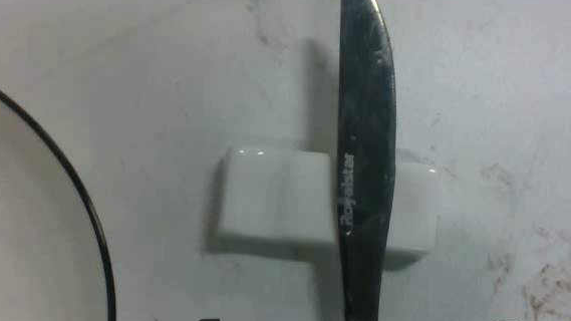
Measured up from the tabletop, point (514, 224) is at 0.0 inches.
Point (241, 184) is 0.6 inches above the tabletop.
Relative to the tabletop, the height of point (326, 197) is 0.6 inches.
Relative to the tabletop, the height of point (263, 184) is 0.6 inches.
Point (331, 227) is 0.6 inches above the tabletop.
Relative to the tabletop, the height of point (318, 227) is 0.6 inches.
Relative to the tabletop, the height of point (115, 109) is 0.0 inches.
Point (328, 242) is 0.6 inches above the tabletop.
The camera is 8.3 inches above the tabletop.
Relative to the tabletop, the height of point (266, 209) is 0.6 inches.
